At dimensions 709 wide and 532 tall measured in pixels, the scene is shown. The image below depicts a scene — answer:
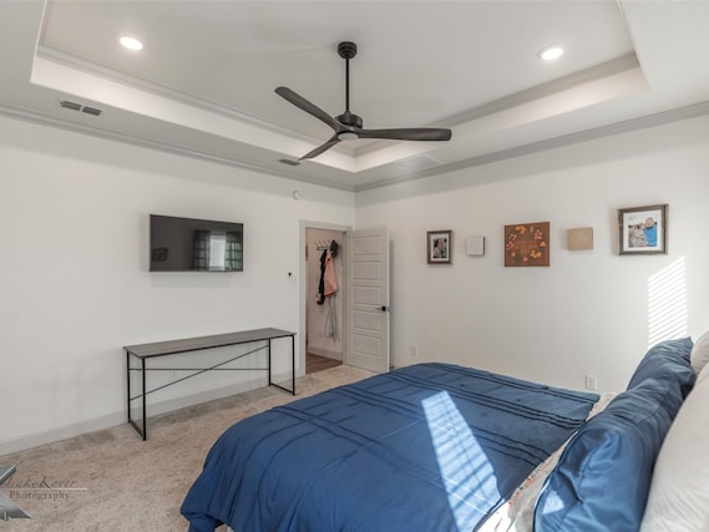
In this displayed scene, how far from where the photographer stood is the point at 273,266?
15.3 ft

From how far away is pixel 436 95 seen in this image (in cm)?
327

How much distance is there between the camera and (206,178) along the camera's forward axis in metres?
4.08

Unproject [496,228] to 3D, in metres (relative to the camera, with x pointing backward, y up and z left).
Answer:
(-4.13, 0.41, -1.56)

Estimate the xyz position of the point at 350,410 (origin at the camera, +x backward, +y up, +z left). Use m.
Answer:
(-2.01, -0.77, 0.02)

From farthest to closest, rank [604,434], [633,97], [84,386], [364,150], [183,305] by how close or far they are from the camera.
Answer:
[364,150] > [183,305] > [84,386] > [633,97] > [604,434]

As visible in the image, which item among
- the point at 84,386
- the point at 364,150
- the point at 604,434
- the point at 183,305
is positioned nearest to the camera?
the point at 604,434

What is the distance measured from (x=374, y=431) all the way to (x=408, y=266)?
3384 mm

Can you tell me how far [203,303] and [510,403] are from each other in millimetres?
3173

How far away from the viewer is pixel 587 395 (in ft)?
7.42

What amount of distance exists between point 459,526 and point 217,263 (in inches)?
138

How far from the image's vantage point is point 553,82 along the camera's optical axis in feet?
9.98

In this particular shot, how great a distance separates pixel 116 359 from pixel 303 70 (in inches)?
119

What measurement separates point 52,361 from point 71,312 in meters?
0.42

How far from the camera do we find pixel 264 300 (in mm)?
4580

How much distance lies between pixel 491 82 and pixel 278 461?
3.07m

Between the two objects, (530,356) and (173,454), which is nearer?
(173,454)

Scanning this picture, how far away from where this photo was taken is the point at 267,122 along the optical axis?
152 inches

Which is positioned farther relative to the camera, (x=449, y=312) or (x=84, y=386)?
(x=449, y=312)

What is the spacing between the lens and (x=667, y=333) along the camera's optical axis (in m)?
3.08

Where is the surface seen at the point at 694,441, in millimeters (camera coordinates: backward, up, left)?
(-995, -464, -899)

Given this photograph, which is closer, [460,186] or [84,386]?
[84,386]

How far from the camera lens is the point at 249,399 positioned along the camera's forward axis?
412 centimetres
